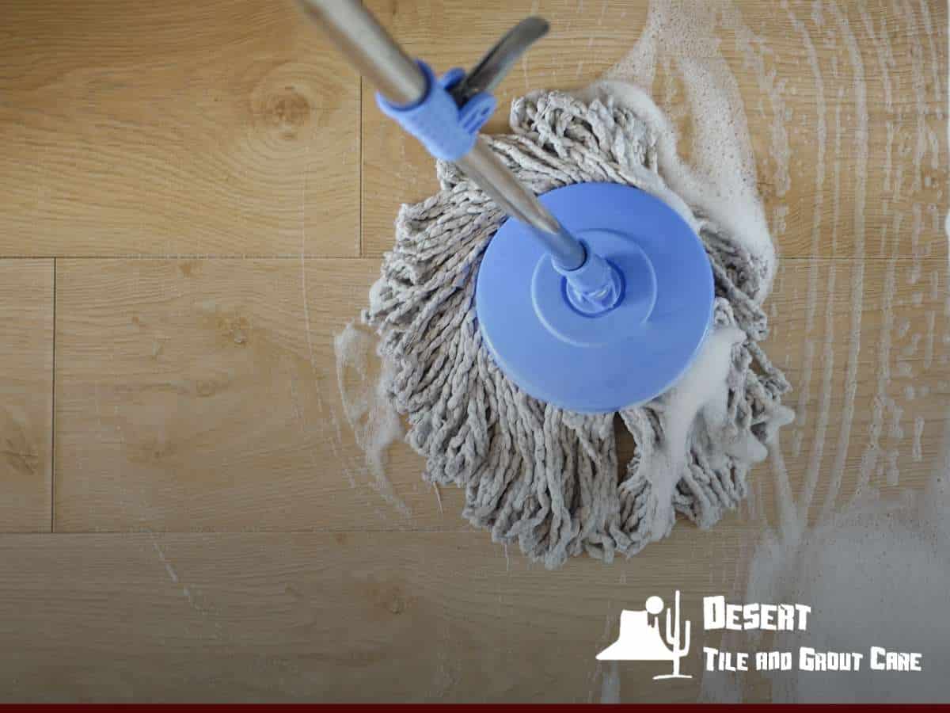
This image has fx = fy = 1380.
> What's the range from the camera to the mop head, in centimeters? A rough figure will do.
92 centimetres
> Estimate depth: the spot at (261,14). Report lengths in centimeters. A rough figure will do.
98 centimetres
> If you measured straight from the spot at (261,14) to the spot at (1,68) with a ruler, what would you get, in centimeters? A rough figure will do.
19 centimetres
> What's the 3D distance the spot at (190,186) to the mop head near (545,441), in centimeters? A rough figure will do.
31 centimetres
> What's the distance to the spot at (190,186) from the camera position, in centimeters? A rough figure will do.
98 centimetres
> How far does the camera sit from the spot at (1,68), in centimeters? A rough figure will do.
99 centimetres
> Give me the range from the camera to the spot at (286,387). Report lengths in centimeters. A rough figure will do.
97 centimetres
